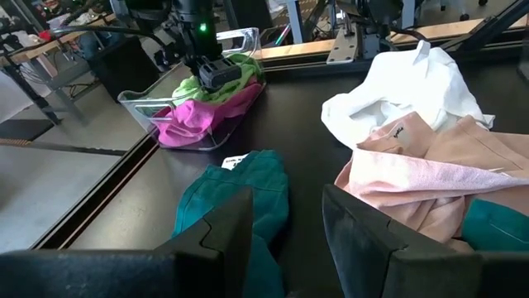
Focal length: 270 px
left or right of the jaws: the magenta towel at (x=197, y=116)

left

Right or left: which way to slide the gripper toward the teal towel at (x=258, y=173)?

left

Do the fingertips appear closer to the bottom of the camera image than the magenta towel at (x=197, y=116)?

yes

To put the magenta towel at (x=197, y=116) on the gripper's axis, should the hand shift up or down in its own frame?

down

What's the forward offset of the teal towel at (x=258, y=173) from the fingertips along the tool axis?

~0.206 m

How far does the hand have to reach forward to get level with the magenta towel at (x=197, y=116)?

~0.291 m

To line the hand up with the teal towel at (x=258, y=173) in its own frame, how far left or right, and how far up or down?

left 0.021 m, down 0.083 m

